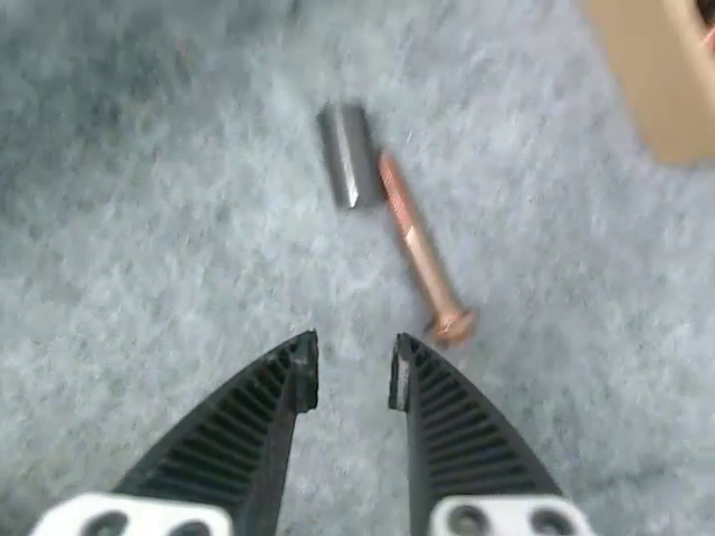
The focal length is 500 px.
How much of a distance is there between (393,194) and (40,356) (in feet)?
0.444

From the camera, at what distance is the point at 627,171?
20.5 centimetres

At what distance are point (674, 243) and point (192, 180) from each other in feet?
0.633

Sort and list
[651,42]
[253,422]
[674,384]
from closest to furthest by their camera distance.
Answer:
1. [253,422]
2. [651,42]
3. [674,384]

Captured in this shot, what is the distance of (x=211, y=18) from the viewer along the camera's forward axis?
6.94 inches

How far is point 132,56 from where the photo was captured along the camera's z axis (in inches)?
6.80

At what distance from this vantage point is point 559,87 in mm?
198

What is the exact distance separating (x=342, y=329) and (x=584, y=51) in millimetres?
145

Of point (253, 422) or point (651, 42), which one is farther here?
point (651, 42)

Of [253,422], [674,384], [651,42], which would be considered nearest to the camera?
[253,422]

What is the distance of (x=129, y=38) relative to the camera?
17.2 cm

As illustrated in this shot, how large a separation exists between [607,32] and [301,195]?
13.3 cm

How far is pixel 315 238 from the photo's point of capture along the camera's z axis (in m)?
0.186

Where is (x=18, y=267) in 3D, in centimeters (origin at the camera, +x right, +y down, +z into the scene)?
(-11.8, 0.0, 17.1)

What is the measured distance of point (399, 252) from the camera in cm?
19.1

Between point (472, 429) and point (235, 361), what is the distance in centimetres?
11.1

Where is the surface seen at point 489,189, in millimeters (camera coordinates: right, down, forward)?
(47, -31, 196)

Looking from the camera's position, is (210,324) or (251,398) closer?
(251,398)

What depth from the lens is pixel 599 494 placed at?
0.688 ft

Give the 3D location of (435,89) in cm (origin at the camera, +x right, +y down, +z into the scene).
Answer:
(2.5, -6.8, 19.1)

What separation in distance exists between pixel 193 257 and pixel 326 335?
0.182 ft

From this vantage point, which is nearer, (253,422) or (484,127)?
(253,422)

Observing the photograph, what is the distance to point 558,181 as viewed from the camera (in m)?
0.200
